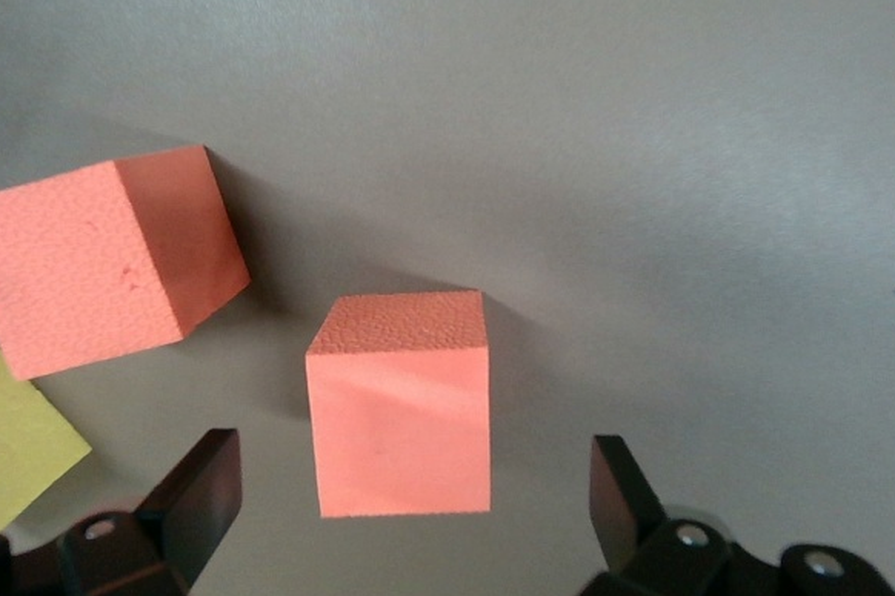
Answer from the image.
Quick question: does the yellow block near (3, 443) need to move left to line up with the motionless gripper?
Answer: no
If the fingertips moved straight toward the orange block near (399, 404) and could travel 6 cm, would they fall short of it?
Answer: no
